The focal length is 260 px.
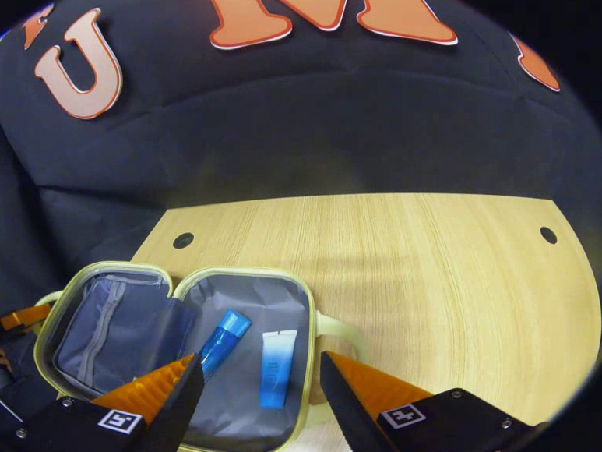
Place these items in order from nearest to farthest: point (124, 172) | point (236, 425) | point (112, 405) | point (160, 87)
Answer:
point (112, 405), point (236, 425), point (160, 87), point (124, 172)

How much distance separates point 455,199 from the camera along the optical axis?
510mm

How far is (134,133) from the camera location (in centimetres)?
40.4

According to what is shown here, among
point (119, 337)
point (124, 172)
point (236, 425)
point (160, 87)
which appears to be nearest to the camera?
point (236, 425)

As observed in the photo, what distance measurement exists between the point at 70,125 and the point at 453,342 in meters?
0.873

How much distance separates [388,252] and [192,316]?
35.6 cm

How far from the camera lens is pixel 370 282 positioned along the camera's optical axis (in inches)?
15.53

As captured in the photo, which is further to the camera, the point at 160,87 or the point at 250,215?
the point at 250,215

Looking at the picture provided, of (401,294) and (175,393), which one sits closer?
(175,393)

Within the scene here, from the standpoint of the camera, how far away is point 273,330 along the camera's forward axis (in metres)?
0.323

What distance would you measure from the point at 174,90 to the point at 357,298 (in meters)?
0.500

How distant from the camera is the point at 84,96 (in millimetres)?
298

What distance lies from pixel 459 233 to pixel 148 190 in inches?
28.51

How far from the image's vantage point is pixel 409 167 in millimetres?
466

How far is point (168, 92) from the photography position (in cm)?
34.0

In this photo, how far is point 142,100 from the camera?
34.3 cm

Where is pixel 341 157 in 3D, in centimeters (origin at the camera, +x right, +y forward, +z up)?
(8.2, 46.9, 14.9)

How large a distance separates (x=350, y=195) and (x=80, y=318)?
642 mm

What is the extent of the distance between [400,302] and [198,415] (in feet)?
1.140

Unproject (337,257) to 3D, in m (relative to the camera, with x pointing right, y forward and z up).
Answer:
(0.067, 0.447, -0.063)

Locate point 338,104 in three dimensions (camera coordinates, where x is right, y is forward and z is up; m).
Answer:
(0.071, 0.371, 0.229)

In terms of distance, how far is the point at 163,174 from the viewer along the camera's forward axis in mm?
508

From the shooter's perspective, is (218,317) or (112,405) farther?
(218,317)
